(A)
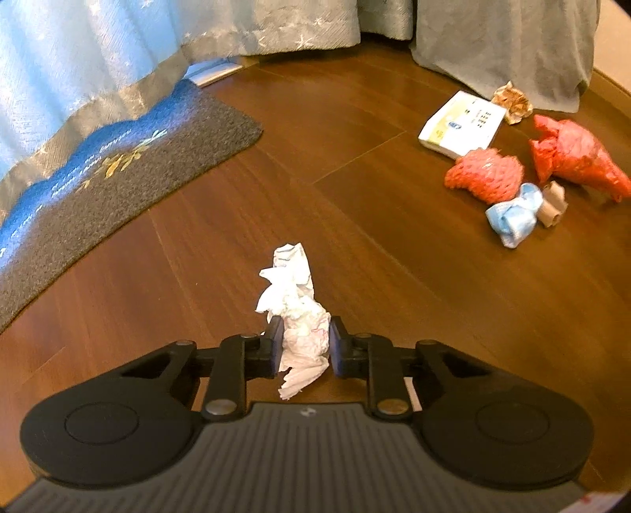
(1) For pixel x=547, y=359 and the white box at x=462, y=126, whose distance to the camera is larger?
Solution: white box at x=462, y=126
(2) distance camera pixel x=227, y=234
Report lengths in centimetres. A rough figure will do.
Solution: 25
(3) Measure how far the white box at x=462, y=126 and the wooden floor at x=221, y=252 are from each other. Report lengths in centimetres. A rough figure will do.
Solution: 28
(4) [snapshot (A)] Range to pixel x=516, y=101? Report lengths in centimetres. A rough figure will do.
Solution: 29
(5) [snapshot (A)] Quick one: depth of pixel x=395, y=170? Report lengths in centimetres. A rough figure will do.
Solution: 27
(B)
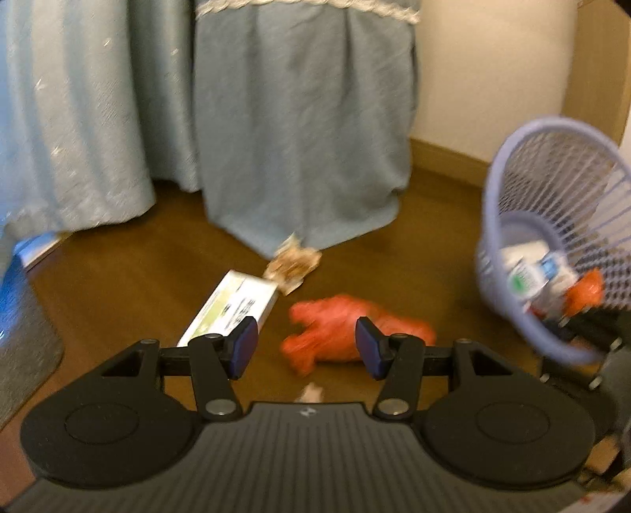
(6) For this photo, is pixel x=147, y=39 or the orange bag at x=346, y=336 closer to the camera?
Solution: orange bag at x=346, y=336
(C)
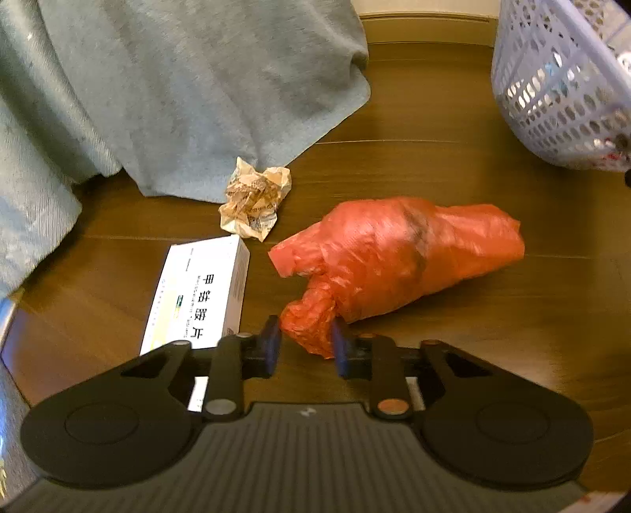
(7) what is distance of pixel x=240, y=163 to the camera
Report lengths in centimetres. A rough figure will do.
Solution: 26
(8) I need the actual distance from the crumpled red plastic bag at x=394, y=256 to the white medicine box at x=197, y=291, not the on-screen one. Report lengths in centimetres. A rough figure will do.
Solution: 14
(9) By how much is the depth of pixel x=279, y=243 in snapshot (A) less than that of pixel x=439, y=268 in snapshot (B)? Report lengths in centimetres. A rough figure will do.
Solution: 20
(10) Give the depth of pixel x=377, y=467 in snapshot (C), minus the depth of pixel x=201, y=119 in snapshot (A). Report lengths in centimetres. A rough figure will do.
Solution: -34
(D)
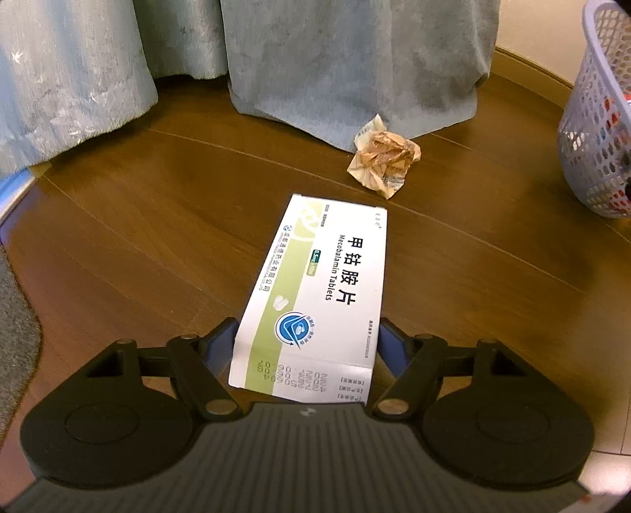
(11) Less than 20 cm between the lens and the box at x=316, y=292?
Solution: Yes.
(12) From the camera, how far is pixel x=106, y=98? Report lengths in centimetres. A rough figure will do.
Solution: 26
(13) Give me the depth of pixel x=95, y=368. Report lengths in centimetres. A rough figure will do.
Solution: 7
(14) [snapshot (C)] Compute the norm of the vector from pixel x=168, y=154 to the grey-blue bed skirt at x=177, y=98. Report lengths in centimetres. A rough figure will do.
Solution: 8
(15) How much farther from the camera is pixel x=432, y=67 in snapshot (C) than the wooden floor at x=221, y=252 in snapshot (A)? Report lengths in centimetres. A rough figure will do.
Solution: 16
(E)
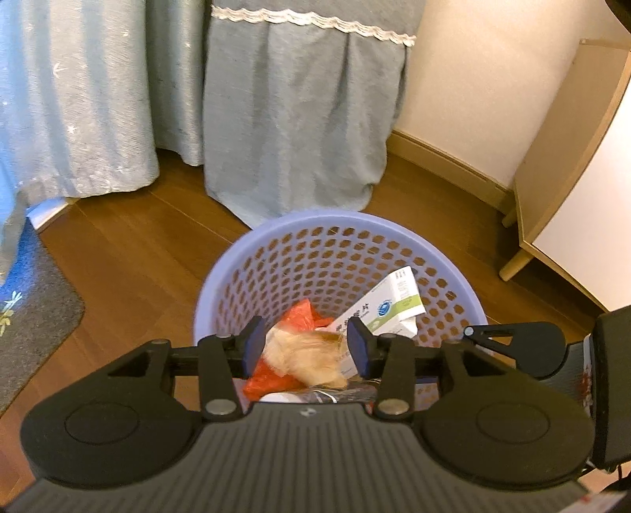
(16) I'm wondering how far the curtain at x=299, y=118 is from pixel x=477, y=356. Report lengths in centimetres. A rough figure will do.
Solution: 43
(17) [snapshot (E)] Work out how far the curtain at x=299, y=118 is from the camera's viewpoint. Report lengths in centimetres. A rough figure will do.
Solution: 43
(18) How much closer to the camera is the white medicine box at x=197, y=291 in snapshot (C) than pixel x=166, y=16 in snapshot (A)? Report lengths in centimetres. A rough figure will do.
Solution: 14
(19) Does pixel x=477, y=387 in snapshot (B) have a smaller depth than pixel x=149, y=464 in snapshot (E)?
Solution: No.
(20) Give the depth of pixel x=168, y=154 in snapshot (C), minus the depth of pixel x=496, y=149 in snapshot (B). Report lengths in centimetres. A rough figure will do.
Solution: -31
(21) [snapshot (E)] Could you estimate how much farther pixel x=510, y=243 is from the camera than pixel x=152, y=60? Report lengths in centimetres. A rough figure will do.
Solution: 21
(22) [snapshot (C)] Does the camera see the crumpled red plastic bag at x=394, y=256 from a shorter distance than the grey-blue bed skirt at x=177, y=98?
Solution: Yes.
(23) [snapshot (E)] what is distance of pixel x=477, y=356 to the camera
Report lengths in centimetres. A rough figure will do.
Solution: 8
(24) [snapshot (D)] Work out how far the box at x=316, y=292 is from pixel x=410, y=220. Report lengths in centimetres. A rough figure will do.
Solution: 12
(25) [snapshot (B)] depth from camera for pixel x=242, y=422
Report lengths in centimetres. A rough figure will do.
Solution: 6
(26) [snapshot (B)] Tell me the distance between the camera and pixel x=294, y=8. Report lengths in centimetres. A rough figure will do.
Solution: 27
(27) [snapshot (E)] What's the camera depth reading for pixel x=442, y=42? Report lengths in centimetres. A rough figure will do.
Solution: 56
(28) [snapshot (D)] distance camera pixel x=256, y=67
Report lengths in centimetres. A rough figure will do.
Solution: 28
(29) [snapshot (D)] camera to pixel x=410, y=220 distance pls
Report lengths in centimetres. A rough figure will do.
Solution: 23
